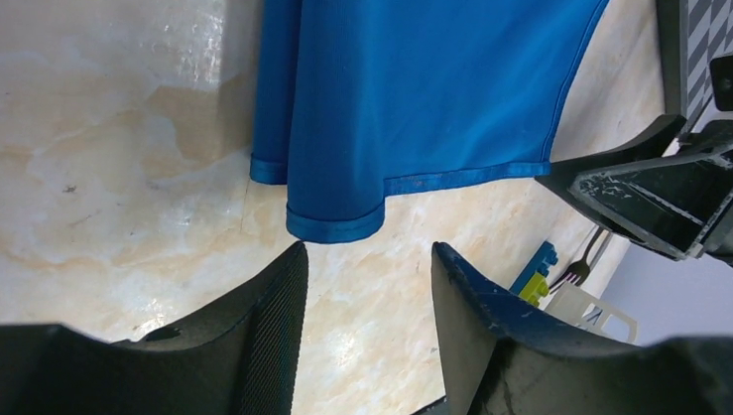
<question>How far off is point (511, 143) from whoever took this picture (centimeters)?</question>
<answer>Somewhere near 27.2 cm.</answer>
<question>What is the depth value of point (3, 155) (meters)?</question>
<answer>I'd estimate 0.109 m.</answer>
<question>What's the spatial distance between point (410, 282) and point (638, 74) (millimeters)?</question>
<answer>Roughly 299 mm in a straight line.</answer>
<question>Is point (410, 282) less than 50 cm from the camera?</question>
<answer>Yes.</answer>
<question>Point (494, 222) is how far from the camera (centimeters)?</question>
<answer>The depth is 32.4 cm.</answer>
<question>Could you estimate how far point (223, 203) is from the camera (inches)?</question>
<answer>It's about 6.2 in away.</answer>
